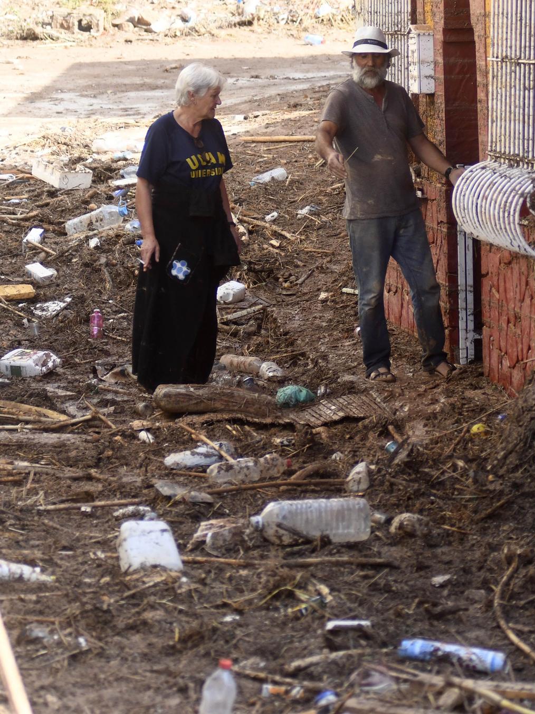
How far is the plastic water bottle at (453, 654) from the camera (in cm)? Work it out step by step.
Opposite edges: (400, 645), (505, 664)
Physical size ≈ 35.9 cm
Size in the image = sqrt((505 - 400)^2 + (664 - 645)^2) = 107 px
Focal length ≈ 2610 px
Depth = focal length * physical size / size in the image = 2610 * 35.9 / 107 = 875.7 cm
